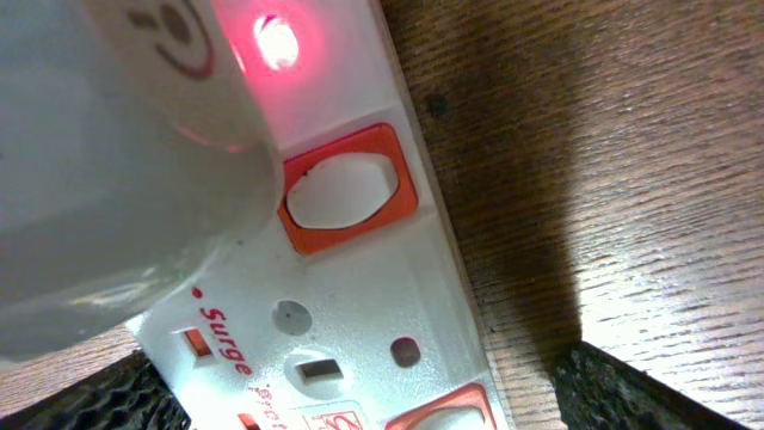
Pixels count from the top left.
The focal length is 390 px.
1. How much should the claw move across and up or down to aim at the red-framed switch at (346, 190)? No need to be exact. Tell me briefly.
Adjust 5 millimeters to the left and 49 millimeters up.
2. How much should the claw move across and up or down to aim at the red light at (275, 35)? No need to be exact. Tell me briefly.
Adjust 14 millimeters to the left and 71 millimeters up.
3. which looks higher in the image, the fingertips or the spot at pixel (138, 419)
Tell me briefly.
In the image, the fingertips appear higher than the spot at pixel (138, 419).
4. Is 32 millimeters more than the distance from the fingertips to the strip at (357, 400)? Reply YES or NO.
YES
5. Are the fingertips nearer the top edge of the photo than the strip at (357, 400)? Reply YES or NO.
YES.
